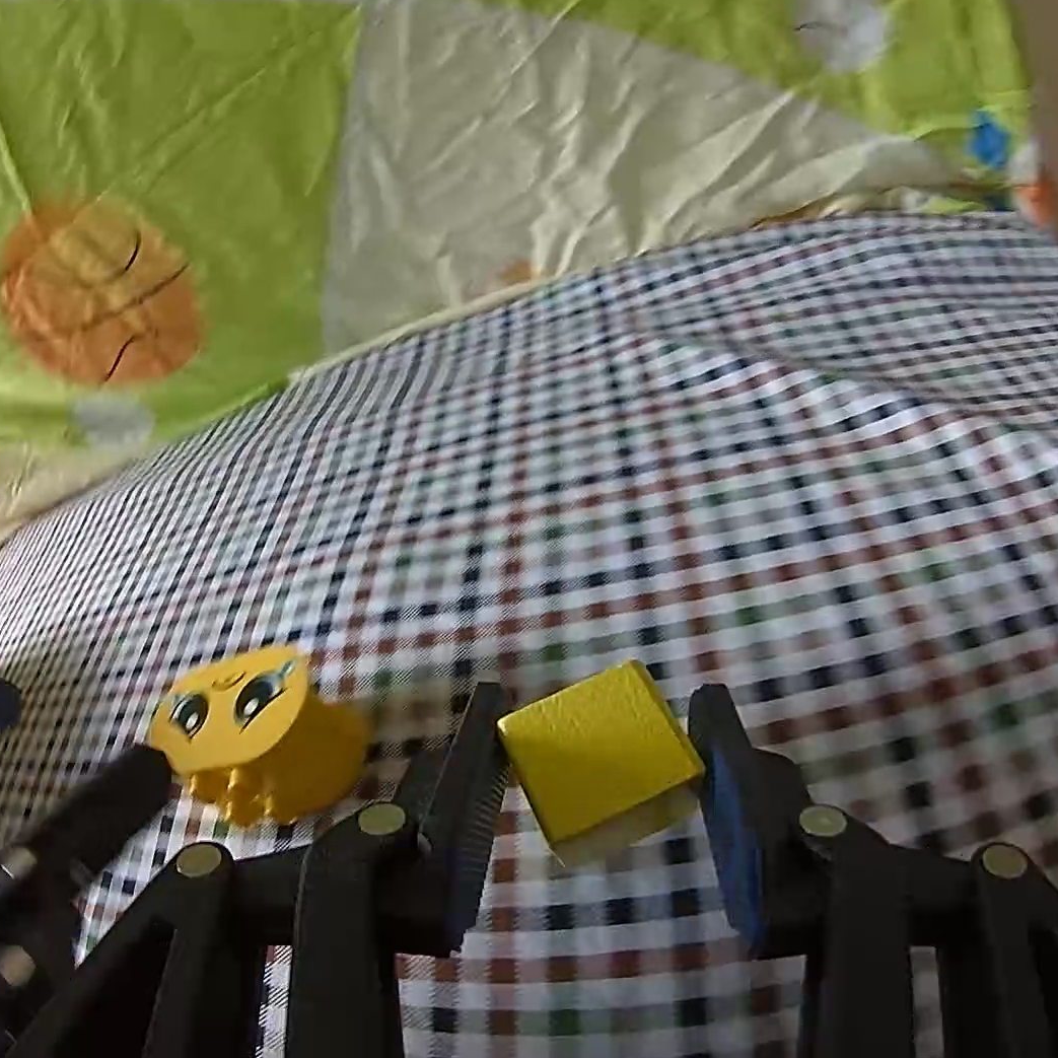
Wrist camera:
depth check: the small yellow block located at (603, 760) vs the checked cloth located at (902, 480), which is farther the checked cloth
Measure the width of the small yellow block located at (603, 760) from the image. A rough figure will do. approximately 1 inch
